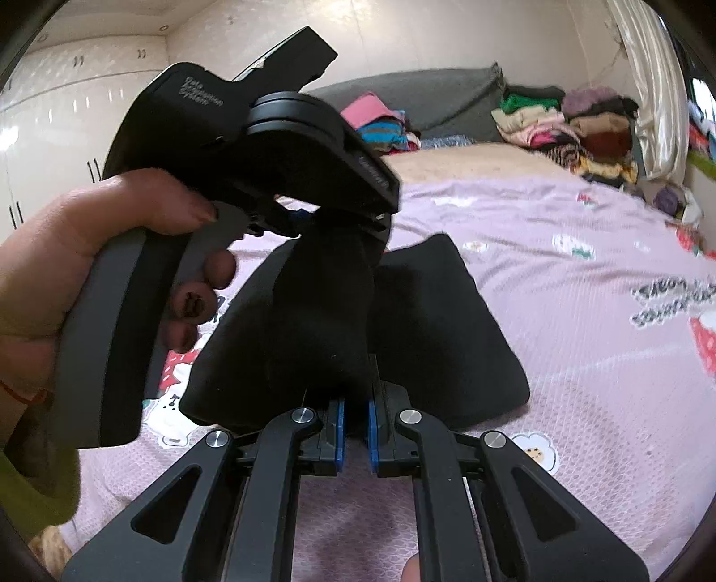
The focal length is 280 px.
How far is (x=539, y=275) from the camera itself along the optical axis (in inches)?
9.73

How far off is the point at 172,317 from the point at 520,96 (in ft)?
5.990

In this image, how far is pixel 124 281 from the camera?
0.206 feet

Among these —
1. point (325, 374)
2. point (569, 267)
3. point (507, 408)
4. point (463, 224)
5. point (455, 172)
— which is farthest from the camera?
point (455, 172)

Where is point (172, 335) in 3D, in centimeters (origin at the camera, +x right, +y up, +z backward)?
(-6.6, -1.5, -8.2)

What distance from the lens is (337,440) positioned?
73 mm

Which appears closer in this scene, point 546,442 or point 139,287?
point 139,287

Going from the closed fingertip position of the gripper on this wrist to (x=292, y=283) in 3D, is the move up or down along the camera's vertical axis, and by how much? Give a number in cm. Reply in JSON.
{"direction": "up", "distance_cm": 4.1}

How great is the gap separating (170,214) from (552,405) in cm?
21.5

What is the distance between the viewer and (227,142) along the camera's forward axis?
0.065m

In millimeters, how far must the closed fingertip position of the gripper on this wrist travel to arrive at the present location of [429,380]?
61

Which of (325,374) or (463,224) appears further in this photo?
(463,224)

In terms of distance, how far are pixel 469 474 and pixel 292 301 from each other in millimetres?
86

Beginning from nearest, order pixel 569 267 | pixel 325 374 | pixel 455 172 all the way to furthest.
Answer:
pixel 325 374 < pixel 569 267 < pixel 455 172

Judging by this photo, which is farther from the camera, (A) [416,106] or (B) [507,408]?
(A) [416,106]

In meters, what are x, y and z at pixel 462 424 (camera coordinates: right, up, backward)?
(0.062, -0.076, -0.139)

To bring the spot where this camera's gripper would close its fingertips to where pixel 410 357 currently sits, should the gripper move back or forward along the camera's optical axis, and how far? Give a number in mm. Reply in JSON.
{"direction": "forward", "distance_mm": 53}

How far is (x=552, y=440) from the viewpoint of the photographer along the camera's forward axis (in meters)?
0.112

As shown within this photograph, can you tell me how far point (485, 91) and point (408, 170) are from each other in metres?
1.269

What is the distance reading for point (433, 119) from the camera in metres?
1.573

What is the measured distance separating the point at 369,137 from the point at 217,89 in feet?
5.291

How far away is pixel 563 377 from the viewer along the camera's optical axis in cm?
14.5

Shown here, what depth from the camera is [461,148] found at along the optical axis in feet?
4.313

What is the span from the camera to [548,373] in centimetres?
15.2

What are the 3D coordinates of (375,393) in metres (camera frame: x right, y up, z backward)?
(0.007, -0.036, -0.093)

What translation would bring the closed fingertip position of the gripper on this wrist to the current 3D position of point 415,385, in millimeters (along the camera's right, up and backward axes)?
(36, -22, -35)

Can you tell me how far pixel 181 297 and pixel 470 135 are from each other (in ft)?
6.678
